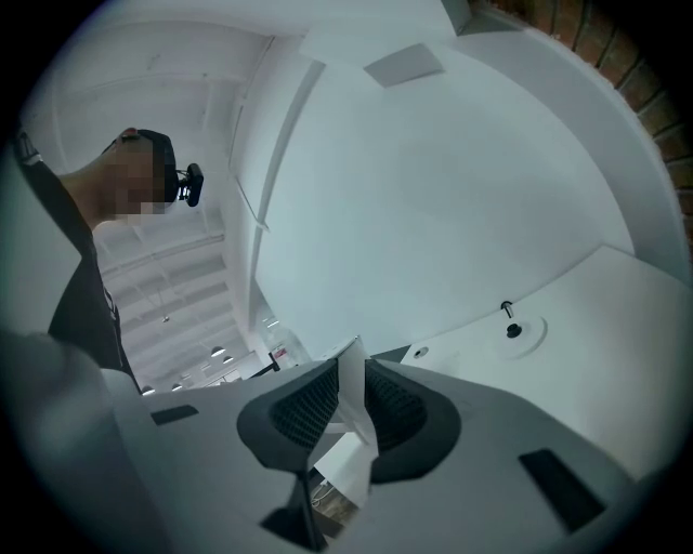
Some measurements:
**Question:** depth of the spot at (468, 241)
A rough figure will do.
**Answer:** 43 centimeters

**Question:** Say the depth of the spot at (212, 312). A rough figure will do.
**Answer:** 363 centimeters

**Question:** closer to camera: the spot at (349, 285) or the spot at (425, 355)?
**Answer:** The spot at (425, 355)

**Question:** Roughly how far is the spot at (425, 355) from the spot at (468, 241) in the actual scene? A rough figure will do.
**Answer:** 42 centimeters

**Question:** i need the depth for the spot at (274, 220)
A rough figure will do.
**Answer:** 115 centimeters

**Question:** I need to know which is nearer the camera, the spot at (441, 156) or the spot at (341, 156).
**Answer:** The spot at (441, 156)

